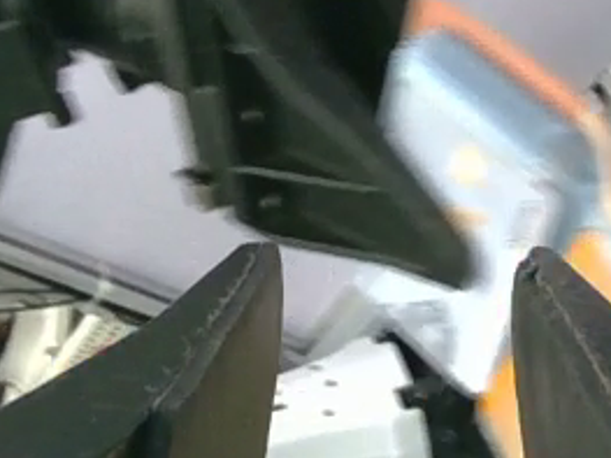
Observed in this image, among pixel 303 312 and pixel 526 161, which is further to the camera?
pixel 303 312

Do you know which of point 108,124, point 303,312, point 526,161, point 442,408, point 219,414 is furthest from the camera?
point 303,312

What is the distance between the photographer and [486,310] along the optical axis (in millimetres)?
272

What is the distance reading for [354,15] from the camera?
1.002 ft

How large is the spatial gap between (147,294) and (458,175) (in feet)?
2.04

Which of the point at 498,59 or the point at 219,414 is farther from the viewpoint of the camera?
the point at 498,59

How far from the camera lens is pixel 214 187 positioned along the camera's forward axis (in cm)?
31.7

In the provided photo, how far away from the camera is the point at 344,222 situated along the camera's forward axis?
301mm

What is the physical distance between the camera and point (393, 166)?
0.28 metres

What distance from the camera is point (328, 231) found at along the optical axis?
1.003ft

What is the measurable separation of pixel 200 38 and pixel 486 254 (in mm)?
104

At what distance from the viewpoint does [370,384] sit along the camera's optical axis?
50.8 centimetres

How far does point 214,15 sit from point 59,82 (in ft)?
0.36

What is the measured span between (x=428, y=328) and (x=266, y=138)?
0.07 meters

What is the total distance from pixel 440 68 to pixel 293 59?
0.04m

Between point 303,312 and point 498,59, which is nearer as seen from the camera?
point 498,59

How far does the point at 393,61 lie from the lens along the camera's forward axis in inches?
11.79

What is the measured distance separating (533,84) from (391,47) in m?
0.06

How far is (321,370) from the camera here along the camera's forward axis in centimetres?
52.2

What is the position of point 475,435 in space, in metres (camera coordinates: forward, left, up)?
(0.499, -0.085, -0.101)

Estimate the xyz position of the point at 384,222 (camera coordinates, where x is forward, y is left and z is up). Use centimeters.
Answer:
(28.6, -2.3, 0.2)

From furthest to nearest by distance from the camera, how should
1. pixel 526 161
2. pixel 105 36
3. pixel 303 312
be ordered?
pixel 303 312, pixel 105 36, pixel 526 161

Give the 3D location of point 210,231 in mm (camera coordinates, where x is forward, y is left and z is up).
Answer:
(836, 75, -1)
